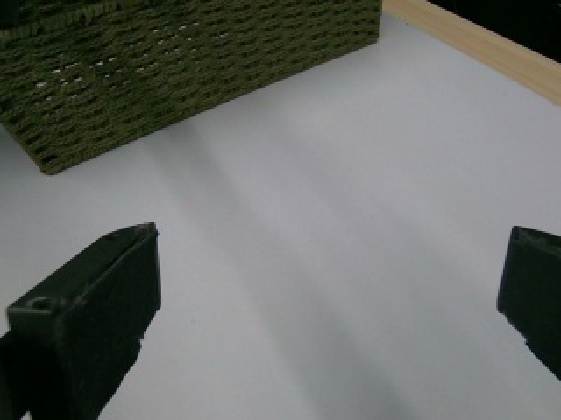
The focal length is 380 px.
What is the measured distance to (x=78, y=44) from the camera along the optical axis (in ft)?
0.95

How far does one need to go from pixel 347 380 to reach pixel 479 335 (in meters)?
0.09

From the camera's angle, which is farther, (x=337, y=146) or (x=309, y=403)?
(x=337, y=146)

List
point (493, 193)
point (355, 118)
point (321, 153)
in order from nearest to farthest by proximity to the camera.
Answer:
1. point (493, 193)
2. point (321, 153)
3. point (355, 118)

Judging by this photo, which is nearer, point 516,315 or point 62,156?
point 516,315

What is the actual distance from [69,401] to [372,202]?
25.9 centimetres

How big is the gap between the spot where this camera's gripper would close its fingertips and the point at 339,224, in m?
0.18

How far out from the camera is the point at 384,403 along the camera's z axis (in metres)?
0.21

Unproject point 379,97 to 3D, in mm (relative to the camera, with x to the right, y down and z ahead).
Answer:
(98, -112, 375)

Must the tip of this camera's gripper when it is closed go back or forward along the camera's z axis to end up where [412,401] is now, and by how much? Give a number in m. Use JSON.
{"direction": "forward", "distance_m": 0.095}

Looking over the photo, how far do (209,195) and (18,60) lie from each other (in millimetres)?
166

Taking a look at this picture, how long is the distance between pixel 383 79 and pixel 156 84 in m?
0.22

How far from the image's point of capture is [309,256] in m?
0.27

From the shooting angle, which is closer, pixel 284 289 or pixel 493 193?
pixel 284 289

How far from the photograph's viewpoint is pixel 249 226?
0.959 ft

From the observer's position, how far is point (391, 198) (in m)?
0.29

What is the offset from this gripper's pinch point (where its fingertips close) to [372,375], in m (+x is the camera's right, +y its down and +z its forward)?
(0.041, 0.089, 0.106)

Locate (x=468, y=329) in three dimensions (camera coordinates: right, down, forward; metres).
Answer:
(0.115, 0.073, 0.228)

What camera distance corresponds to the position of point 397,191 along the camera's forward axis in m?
0.30

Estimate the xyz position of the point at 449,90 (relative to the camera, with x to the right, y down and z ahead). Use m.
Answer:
(0.168, -0.120, 0.373)

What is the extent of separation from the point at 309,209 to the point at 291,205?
14 mm

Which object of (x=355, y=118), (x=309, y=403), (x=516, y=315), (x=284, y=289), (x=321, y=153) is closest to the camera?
(x=516, y=315)

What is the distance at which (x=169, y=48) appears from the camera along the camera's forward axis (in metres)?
0.33

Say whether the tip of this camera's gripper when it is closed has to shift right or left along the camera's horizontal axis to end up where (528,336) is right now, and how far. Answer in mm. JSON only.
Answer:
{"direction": "right", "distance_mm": 41}

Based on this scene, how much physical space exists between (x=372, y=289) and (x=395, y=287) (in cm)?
1.5

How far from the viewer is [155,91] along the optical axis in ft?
1.14

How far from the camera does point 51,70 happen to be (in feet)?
0.96
